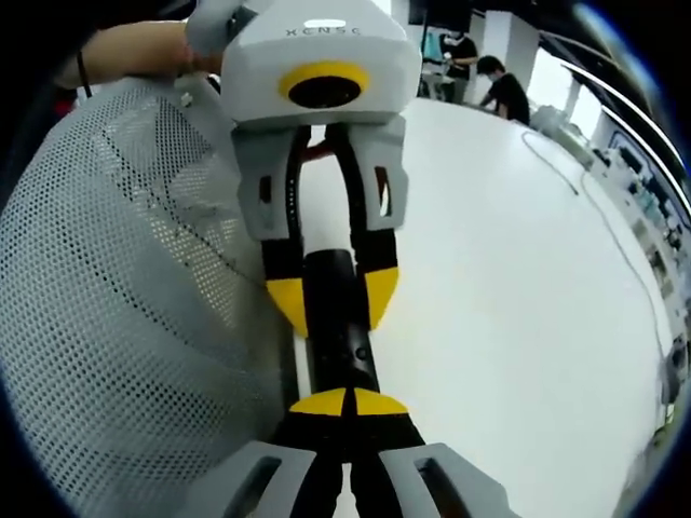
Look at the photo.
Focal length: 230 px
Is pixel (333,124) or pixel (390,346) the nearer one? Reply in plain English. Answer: That would be pixel (333,124).
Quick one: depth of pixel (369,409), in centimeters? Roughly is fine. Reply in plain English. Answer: I'd estimate 8 centimetres.
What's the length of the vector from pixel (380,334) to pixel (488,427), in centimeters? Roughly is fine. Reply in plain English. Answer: I'd say 11 centimetres.
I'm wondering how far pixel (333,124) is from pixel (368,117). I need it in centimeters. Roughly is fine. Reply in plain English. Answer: 3 centimetres or so.
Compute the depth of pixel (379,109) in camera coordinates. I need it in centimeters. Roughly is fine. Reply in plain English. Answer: Maybe 8 centimetres.
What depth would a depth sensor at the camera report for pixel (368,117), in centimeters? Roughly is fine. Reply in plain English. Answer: Estimated at 9 centimetres.
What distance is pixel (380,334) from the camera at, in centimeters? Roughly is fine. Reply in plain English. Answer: It's 16 centimetres away.
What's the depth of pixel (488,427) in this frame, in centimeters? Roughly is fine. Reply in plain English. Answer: Around 12 centimetres.
